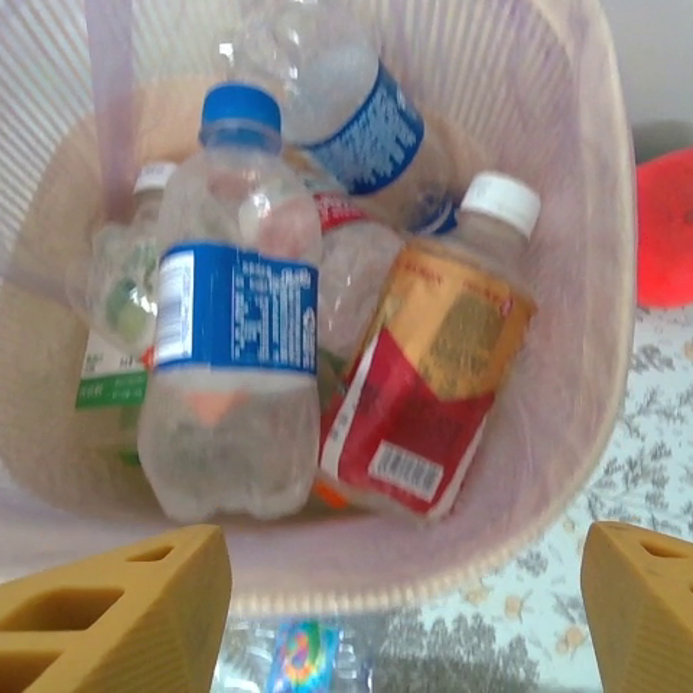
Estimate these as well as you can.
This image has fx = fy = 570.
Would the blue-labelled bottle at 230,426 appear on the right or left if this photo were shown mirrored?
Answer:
Right
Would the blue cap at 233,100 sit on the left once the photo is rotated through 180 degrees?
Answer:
No
